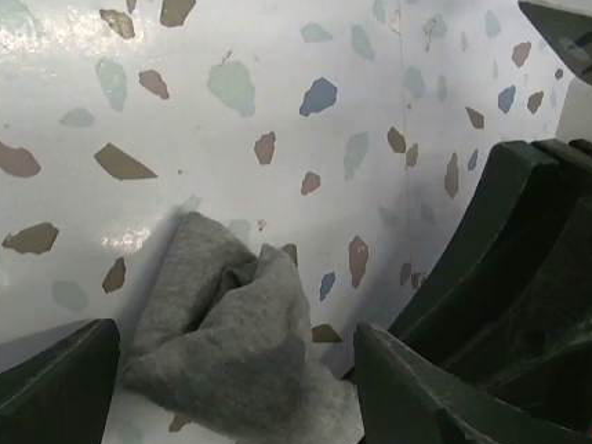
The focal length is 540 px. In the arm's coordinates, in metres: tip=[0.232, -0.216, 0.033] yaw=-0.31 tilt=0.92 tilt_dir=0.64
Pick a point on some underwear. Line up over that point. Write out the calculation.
Underwear: at (235, 338)
Where the gripper would land: (234, 334)
Gap right in the picture ≈ 0.000 m
Gap up in the picture ≈ 0.000 m
Picture right, in the arm's axes = (cos(yaw), sin(yaw)) = (cos(-0.31), sin(-0.31)) = (0.952, -0.305)
Picture up, in the arm's axes = (-sin(yaw), cos(yaw)) = (0.305, 0.952)
Move = gap right * picture right + gap up * picture up = 0.000 * (0.952, -0.305) + 0.000 * (0.305, 0.952) = (0.000, 0.000) m
Goal = tip + move = (0.232, -0.216) + (0.000, 0.000) = (0.232, -0.216) m
Length of the move = sqrt(0.000^2 + 0.000^2) = 0.000 m
Lined up to begin with (within 0.02 m)? 0.000 < 0.02, so yes
